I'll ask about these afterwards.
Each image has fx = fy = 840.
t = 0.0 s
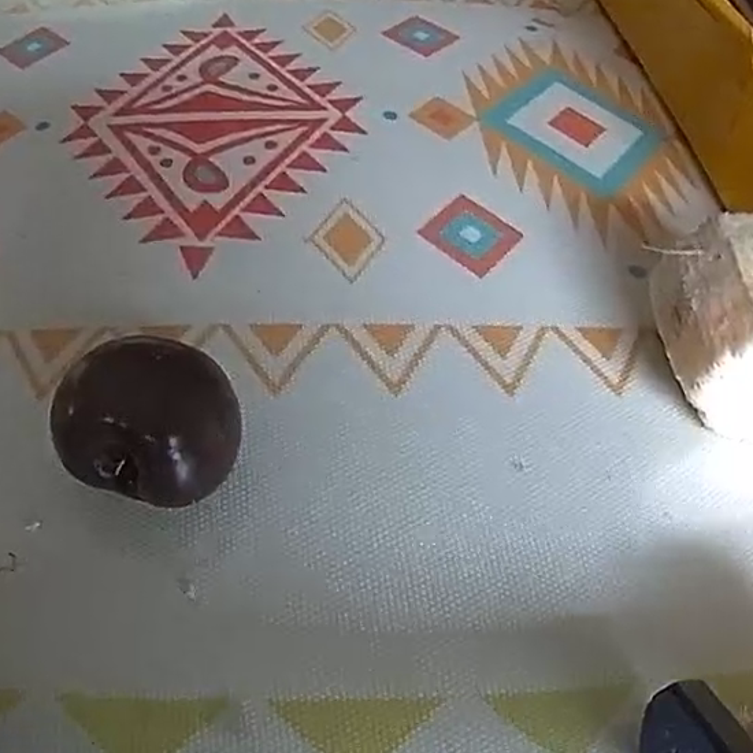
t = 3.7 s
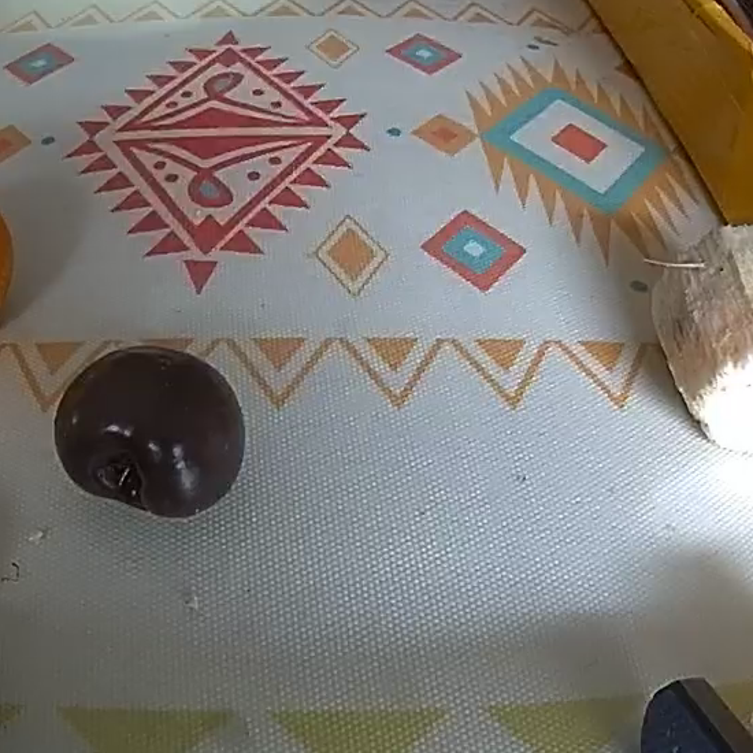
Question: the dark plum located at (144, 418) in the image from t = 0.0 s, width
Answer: Approximately 30 mm.

